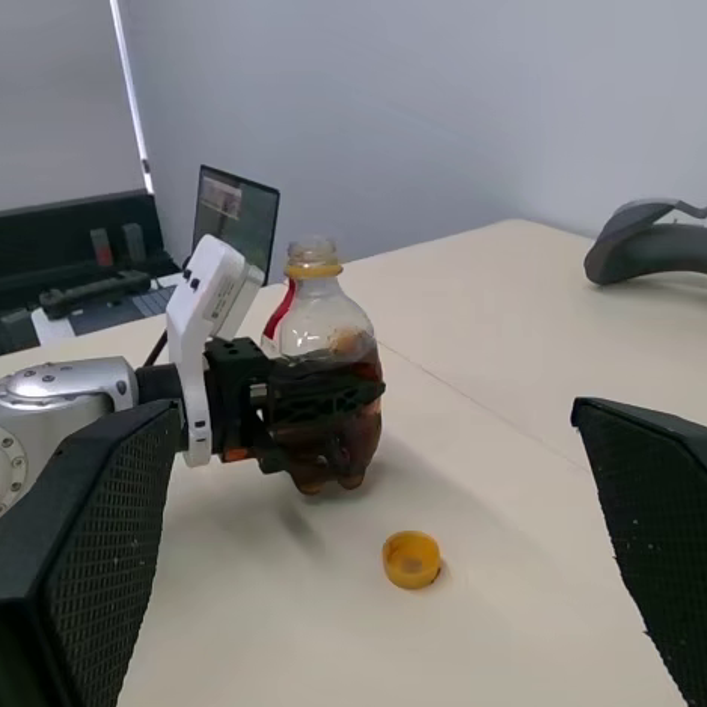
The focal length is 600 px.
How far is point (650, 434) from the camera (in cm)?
8.0
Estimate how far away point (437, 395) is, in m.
0.46
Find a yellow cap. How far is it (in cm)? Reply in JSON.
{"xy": [410, 553], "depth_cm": 32.0}
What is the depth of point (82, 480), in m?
0.07
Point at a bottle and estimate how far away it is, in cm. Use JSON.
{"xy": [317, 330], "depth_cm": 31.7}
